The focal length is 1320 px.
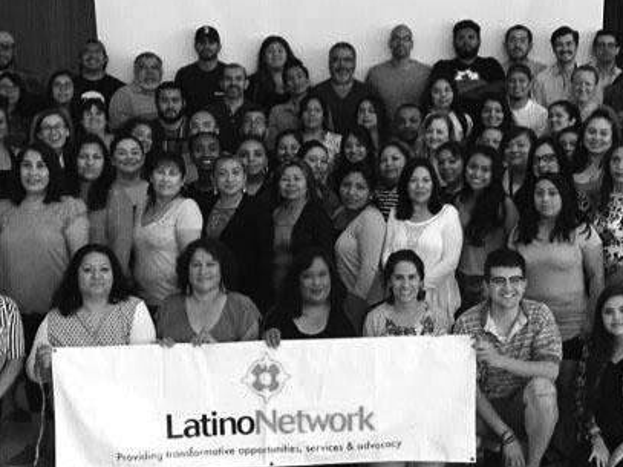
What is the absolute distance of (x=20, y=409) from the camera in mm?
6779

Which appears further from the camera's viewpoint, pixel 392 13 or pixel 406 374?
pixel 392 13

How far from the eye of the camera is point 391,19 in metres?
8.82

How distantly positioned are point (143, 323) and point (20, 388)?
86.9 inches

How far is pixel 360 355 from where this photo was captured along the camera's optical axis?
520 cm

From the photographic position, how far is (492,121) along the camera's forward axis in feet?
24.2

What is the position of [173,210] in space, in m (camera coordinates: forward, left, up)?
(5.80, 0.60, 0.10)

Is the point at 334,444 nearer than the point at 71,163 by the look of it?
Yes

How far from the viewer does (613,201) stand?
589 cm

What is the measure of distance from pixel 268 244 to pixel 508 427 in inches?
53.7

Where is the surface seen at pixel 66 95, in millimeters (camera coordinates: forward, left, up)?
(7867, 1440, 811)

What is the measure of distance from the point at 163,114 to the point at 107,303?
2.50m

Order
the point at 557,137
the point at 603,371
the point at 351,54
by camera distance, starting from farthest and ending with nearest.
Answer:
the point at 351,54 > the point at 557,137 > the point at 603,371

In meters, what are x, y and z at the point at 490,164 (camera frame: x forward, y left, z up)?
(6.04, -0.82, 0.32)

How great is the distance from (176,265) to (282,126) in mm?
2348

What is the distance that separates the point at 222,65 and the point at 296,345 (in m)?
3.55

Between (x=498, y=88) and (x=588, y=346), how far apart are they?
3.15 m

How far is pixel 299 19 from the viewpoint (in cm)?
881

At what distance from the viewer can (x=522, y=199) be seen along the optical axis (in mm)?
5720

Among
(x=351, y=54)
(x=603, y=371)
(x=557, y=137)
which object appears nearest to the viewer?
(x=603, y=371)

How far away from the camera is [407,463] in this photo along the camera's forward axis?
531 centimetres

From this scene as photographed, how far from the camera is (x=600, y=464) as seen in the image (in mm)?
5044
